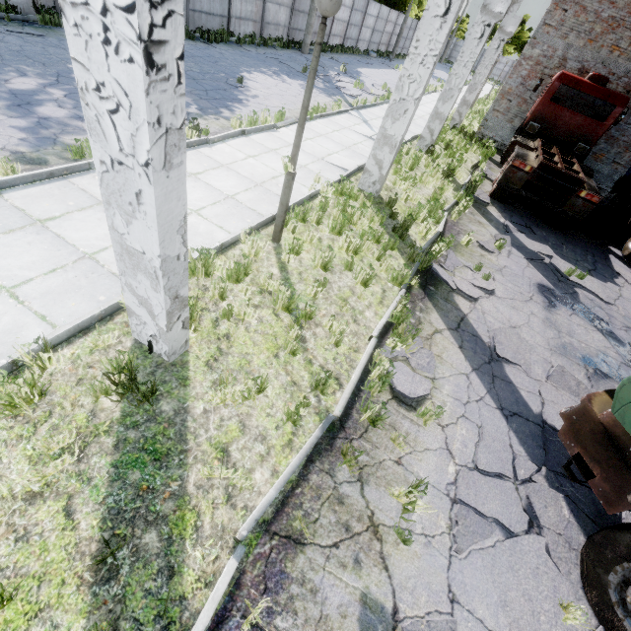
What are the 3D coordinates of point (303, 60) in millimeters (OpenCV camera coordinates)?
(-756, -15639, 19359)

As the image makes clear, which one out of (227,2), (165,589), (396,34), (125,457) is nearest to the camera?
(165,589)

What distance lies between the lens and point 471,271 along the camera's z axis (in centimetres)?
714

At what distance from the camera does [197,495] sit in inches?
114

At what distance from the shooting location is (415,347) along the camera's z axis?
16.1 ft

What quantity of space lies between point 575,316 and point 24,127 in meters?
12.1

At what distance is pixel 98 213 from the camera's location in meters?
5.08

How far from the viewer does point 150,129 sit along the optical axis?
1930 millimetres

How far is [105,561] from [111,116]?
3.21 m

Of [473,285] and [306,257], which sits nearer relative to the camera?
[306,257]

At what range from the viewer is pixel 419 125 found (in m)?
16.1

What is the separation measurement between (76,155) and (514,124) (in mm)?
19950

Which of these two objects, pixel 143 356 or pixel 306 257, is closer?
pixel 143 356

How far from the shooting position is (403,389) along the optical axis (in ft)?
13.8

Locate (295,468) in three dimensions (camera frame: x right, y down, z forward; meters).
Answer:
(-0.20, 1.52, 3.13)

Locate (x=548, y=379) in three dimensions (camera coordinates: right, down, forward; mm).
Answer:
(3941, 1075, 5332)

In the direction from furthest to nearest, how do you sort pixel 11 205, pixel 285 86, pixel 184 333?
pixel 285 86
pixel 11 205
pixel 184 333

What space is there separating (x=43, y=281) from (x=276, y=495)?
151 inches

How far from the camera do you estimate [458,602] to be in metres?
2.88

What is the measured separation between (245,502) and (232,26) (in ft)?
77.0

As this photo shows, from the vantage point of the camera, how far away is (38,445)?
2516 millimetres

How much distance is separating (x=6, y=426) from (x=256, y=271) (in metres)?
3.42

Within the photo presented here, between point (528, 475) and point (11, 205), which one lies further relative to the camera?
point (11, 205)
